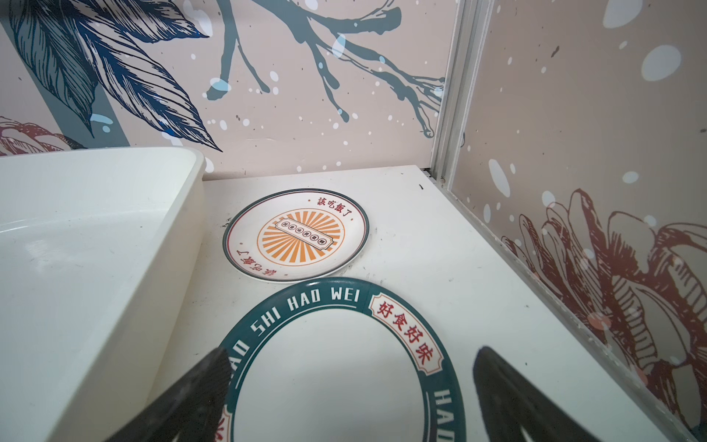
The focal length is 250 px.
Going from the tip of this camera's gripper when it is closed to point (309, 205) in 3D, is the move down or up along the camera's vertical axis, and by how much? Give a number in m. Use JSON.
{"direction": "up", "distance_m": 0.069}

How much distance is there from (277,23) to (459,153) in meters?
0.375

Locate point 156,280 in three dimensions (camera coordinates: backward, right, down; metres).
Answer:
(-0.170, -0.134, 0.040)

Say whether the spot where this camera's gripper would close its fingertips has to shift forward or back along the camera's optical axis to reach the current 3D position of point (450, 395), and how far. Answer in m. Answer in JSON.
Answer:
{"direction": "forward", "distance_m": 0.078}

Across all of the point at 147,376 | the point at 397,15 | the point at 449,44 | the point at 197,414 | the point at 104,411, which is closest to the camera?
the point at 197,414

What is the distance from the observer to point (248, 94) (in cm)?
41.8

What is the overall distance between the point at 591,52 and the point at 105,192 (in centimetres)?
58.7

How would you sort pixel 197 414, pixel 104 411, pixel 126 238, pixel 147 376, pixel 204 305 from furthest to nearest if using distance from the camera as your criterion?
pixel 126 238
pixel 204 305
pixel 147 376
pixel 104 411
pixel 197 414

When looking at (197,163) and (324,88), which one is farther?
(324,88)

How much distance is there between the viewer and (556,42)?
0.892 ft

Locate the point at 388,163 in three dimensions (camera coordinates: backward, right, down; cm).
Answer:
(-52.1, 7.8, -10.7)

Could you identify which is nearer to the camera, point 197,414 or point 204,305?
point 197,414

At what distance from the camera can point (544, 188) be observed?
309 mm

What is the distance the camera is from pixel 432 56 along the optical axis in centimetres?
43.2

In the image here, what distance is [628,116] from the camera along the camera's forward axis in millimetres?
218

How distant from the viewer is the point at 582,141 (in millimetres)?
258

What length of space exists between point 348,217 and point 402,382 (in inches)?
7.99

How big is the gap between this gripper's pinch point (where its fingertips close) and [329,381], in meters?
0.118

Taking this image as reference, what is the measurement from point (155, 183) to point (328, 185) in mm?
251

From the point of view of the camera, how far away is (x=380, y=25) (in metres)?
0.397

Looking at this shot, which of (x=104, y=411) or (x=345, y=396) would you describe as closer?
(x=104, y=411)

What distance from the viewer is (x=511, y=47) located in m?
0.336

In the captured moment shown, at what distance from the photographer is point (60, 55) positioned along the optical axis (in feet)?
1.157

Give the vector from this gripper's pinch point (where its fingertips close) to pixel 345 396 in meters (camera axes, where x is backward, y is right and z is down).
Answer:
(-0.088, -0.005, 0.072)

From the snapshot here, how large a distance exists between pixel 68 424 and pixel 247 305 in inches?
5.66

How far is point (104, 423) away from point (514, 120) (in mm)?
465

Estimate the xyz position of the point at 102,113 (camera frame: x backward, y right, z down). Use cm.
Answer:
(-39.4, -39.6, -15.6)
